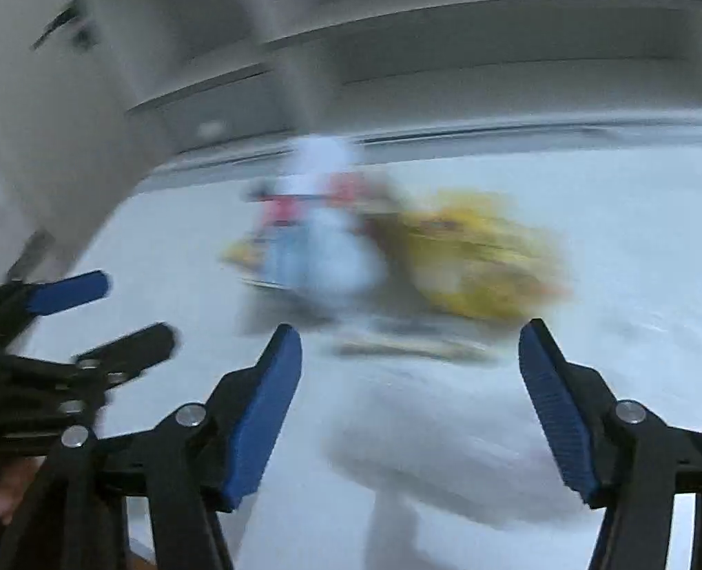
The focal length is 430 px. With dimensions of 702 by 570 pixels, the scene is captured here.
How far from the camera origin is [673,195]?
9.58 inches

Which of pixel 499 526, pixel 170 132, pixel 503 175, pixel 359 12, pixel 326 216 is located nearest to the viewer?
pixel 499 526

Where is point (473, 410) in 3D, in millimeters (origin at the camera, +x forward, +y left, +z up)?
(210, -62, -68)

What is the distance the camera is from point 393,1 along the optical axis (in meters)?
0.370

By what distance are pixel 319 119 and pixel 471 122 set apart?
19.8 centimetres

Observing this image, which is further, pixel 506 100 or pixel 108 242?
pixel 108 242

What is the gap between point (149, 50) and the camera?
512 millimetres

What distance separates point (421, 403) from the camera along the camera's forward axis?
224mm

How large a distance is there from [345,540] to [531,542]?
3.53 inches

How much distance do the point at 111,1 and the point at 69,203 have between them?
954mm

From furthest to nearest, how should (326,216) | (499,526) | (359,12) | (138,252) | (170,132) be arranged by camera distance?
(170,132) → (138,252) → (359,12) → (326,216) → (499,526)

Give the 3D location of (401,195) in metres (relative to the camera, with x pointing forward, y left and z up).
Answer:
(0.346, -0.042, 0.075)

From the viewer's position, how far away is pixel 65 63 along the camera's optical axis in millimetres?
695

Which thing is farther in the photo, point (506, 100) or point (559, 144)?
point (506, 100)

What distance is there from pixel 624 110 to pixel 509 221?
19.9 centimetres

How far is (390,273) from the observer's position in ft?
0.957

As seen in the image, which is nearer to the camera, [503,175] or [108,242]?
[503,175]

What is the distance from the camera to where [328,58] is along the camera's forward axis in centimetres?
50.7

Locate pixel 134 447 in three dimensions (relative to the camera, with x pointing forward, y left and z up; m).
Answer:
(0.075, 0.046, -0.035)

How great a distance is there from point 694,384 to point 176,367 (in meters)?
0.340

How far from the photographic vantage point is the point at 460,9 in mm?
307

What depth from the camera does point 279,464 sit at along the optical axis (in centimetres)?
22.7

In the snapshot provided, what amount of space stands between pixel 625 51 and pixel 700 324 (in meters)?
0.402
